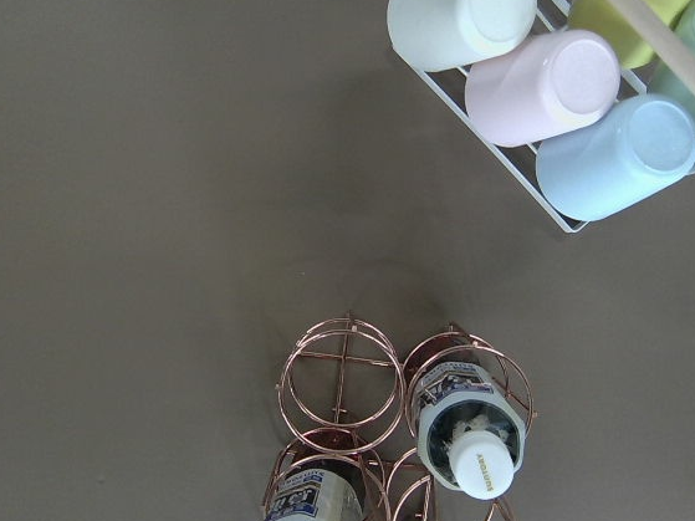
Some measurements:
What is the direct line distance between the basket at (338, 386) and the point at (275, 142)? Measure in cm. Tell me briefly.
distance from the basket at (338, 386) to the point at (275, 142) is roughly 22.3 cm
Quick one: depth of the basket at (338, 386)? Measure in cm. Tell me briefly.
The depth of the basket at (338, 386) is 51.4 cm.
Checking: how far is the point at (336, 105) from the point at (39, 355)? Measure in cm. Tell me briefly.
As the crow flies, the point at (336, 105) to the point at (39, 355) is 34.4 cm.
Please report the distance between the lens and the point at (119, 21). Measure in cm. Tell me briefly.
The range from the camera to the point at (119, 21) is 50.5 cm.
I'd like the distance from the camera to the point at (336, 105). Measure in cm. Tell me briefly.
Measured from the camera, the point at (336, 105) is 50.8 cm away.
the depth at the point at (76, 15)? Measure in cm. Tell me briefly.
The distance from the camera to the point at (76, 15) is 50.4 cm.
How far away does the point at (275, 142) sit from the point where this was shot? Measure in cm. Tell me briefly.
The estimated depth of the point at (275, 142) from the camera is 50.8 cm.
